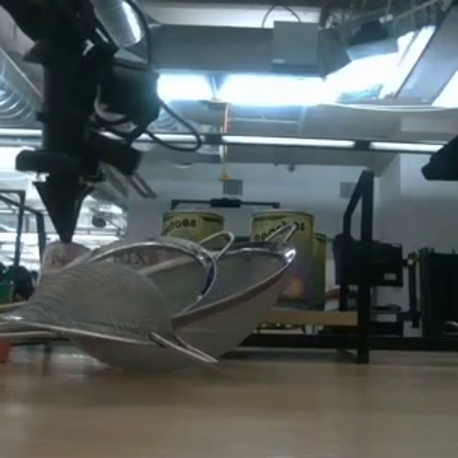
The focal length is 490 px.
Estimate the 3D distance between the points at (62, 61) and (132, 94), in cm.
8.3
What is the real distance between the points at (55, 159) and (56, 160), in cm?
0.2
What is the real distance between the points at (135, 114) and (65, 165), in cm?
15.2
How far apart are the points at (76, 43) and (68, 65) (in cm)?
3.8
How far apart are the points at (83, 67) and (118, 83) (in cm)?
4.2
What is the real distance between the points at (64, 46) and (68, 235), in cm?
21.6
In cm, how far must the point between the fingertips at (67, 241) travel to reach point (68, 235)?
1.1
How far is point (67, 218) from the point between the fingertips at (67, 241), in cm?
3.0
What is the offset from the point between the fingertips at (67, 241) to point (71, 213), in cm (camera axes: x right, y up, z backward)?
1.2, 3.1, 1.7
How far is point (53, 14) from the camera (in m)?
0.532
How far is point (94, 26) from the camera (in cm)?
55.4
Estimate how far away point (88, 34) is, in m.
0.549
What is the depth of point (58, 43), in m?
0.561
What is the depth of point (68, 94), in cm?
54.7
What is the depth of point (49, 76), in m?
0.545
